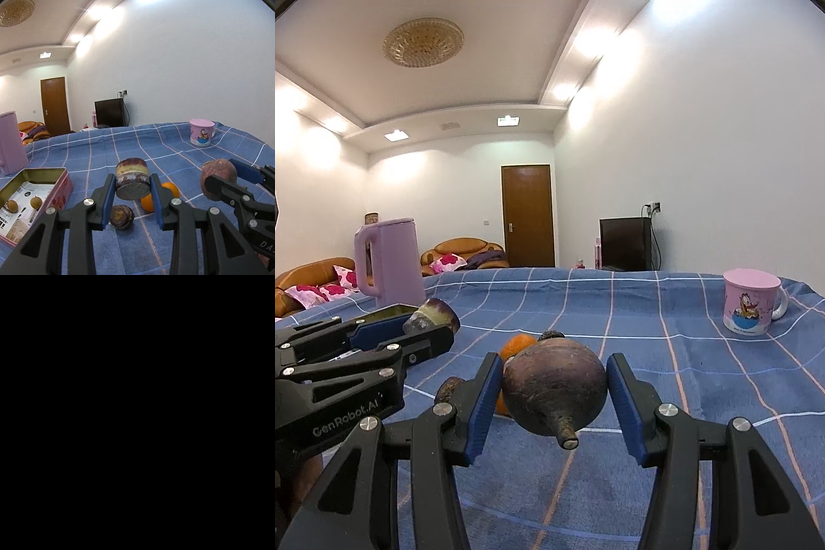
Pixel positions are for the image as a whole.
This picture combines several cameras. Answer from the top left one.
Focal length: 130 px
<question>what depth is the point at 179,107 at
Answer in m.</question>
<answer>Roughly 1.238 m.</answer>
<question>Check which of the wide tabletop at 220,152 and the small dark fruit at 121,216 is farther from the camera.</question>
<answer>the wide tabletop</answer>
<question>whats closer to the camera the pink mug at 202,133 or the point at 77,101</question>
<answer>The pink mug at 202,133 is the nearer one.</answer>
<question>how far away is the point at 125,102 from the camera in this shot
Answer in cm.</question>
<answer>That's 184.5 cm.</answer>
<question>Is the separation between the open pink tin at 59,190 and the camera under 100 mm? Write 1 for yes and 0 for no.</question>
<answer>0</answer>
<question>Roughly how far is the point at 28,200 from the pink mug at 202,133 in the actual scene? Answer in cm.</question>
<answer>55.6 cm</answer>
